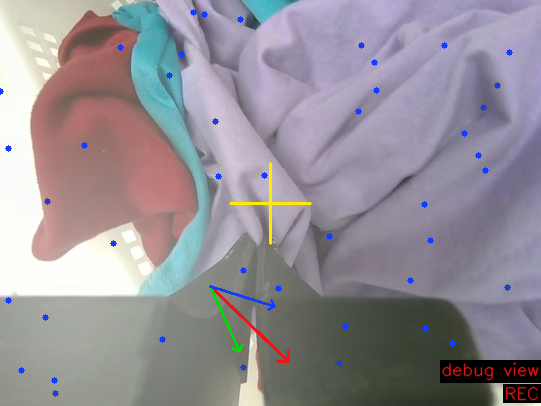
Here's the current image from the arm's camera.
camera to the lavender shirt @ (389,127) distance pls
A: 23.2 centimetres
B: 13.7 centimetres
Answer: B
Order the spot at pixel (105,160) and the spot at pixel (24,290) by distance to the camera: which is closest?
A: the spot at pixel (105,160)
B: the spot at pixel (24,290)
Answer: A
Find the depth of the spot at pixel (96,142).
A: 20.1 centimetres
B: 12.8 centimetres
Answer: B
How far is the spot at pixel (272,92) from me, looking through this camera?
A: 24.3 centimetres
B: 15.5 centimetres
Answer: B
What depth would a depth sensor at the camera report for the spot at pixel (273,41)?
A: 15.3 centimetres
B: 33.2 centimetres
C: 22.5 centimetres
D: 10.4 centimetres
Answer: A
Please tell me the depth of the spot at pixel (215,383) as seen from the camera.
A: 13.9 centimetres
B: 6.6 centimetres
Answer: B
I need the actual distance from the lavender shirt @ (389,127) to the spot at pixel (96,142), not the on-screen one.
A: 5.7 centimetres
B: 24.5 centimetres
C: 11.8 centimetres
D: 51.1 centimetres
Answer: C
